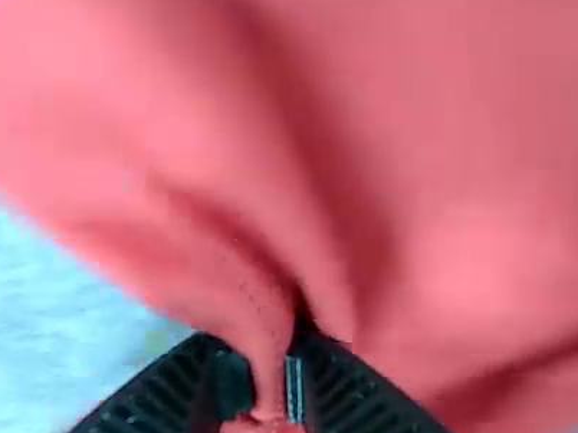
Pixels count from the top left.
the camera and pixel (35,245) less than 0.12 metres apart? Nope.
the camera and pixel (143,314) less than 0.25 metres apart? Yep.
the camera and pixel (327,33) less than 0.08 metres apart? Nope.
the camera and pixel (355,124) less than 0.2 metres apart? Yep.
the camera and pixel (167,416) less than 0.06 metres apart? Nope.
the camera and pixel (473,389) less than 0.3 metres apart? Yep.
